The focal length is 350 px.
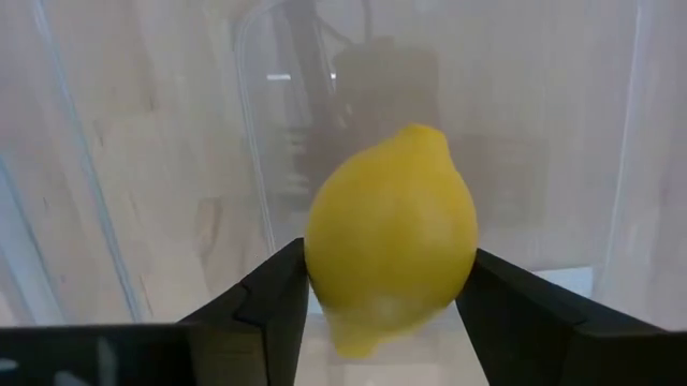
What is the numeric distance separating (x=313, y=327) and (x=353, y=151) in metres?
0.075

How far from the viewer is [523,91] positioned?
10.8 centimetres

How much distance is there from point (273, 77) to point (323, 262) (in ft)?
0.214

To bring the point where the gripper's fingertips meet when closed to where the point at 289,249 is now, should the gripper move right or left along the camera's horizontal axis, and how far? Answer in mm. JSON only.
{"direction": "left", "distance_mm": 25}

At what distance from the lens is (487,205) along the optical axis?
120 millimetres

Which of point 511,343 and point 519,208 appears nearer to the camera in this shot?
point 511,343

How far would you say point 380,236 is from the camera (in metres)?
0.079

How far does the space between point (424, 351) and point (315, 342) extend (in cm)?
4.5

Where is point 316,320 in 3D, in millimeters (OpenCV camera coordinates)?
(-10, 51, 143)

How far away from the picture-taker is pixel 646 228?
11.7 cm

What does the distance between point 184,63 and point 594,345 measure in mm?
131

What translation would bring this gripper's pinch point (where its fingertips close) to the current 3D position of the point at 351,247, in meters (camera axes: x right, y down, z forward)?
(-0.008, -0.007, -0.029)

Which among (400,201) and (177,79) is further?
(177,79)

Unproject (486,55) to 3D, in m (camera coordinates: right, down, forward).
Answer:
(0.044, -0.043, 0.106)

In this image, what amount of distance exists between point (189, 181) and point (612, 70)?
0.472 ft

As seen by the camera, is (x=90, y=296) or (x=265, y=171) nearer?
(x=265, y=171)

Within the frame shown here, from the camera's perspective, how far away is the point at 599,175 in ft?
0.370

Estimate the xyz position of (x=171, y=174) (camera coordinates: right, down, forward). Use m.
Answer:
(-0.063, -0.008, 0.130)

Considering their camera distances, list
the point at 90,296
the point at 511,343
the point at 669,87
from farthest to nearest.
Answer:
the point at 90,296 > the point at 669,87 > the point at 511,343

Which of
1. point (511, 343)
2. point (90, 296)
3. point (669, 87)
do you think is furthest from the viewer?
point (90, 296)

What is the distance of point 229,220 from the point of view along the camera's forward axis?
0.133 meters

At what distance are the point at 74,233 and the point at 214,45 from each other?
0.099 m

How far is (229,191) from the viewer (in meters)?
0.129

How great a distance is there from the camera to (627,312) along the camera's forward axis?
0.416 feet

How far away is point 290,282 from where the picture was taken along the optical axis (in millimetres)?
79

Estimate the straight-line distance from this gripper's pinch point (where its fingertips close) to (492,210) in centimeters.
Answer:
4.5

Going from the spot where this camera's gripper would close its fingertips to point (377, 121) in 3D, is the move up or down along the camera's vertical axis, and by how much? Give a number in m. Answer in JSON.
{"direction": "up", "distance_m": 0.043}
